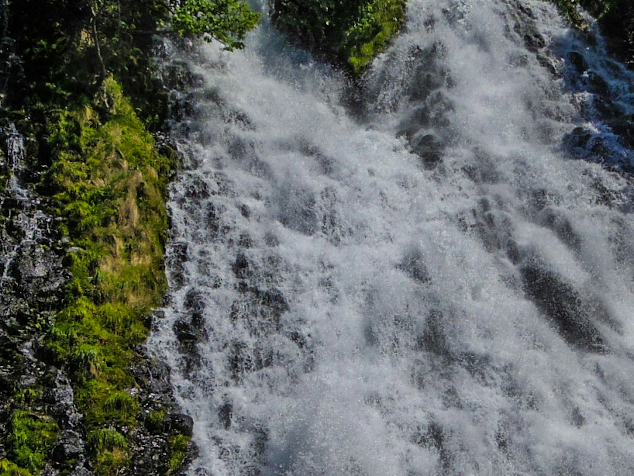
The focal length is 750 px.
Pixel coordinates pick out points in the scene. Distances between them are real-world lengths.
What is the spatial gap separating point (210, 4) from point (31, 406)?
29.4 ft

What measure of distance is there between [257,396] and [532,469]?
4.18 meters

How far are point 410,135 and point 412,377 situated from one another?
685cm

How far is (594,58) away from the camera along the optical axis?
1903 centimetres

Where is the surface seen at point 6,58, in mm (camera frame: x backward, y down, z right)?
(-14925, -3267, -5708)

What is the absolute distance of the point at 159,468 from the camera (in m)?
10.5

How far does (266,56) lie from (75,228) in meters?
7.17

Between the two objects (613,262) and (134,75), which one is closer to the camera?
(613,262)

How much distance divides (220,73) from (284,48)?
211 centimetres

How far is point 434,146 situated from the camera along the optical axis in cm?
1605

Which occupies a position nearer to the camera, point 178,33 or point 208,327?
point 208,327

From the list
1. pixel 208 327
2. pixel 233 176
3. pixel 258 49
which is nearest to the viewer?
pixel 208 327

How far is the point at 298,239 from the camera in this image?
1369cm

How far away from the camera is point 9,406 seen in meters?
10.2

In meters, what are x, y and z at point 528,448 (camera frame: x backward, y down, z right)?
(-10.19, 3.01, 3.03)

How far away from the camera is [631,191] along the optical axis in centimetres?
1486

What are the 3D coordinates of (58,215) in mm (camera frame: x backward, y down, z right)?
(-12891, -317, -4207)

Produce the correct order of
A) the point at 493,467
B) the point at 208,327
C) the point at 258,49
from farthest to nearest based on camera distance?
the point at 258,49, the point at 208,327, the point at 493,467

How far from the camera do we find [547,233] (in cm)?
1387

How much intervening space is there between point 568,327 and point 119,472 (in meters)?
7.43

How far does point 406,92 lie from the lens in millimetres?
17739

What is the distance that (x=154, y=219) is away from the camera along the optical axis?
540 inches

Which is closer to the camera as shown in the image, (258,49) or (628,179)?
(628,179)
